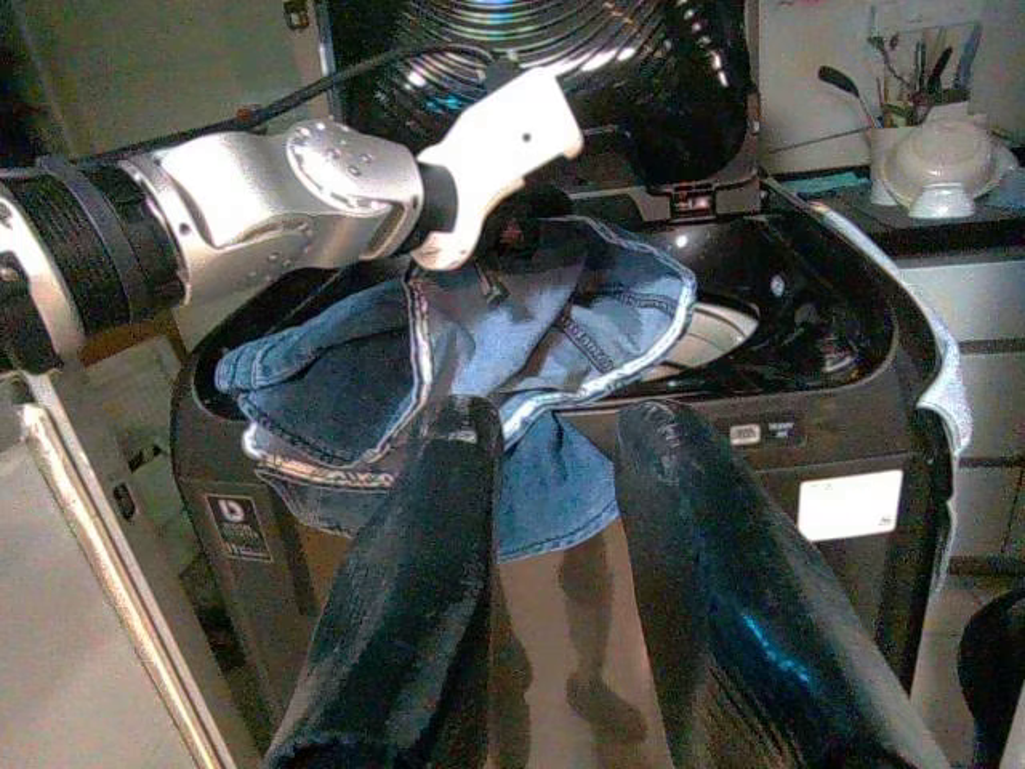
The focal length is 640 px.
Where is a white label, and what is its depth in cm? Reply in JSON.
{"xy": [849, 505], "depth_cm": 39.4}
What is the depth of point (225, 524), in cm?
47.4
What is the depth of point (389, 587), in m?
0.06
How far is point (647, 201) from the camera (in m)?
0.68
